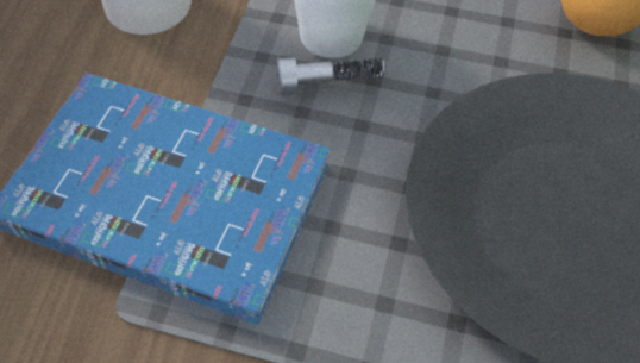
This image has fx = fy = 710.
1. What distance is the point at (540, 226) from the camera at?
The camera is 505 mm from the point at (540, 226).
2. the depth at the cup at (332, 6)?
Roughly 536 mm.
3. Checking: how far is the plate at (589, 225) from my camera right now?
507 mm from the camera.
